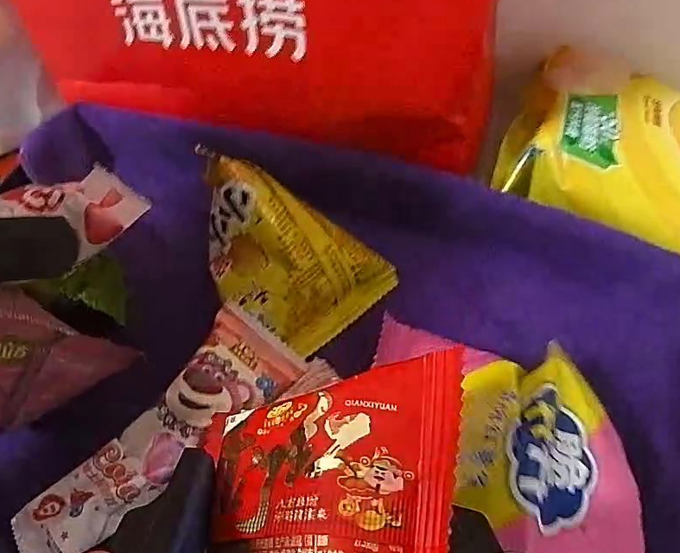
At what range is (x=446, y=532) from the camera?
77 mm

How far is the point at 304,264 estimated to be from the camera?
0.629 ft

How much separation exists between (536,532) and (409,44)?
157 mm

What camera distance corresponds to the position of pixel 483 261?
214mm

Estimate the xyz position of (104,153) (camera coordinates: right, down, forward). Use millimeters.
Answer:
(-126, -69, 264)

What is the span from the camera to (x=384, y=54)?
18.3 centimetres

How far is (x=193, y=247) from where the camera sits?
0.765ft

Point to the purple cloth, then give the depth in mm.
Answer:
(555,276), 204 mm

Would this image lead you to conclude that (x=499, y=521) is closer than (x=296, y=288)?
Yes

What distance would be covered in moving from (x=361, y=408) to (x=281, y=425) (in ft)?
0.060

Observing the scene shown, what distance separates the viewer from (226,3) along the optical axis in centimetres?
18.6

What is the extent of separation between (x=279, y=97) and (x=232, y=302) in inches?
3.53

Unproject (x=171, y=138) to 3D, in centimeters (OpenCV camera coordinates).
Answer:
(-8.1, -6.8, 24.5)

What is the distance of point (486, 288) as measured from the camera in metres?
0.210

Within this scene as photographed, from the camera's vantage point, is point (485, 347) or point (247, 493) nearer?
point (247, 493)

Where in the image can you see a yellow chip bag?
(667, 173)

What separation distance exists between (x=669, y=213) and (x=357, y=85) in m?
0.142

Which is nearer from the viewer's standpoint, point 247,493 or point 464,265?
point 247,493

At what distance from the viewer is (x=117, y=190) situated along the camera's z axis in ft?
0.522

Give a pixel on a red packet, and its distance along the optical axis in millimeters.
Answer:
(339,484), 87 millimeters
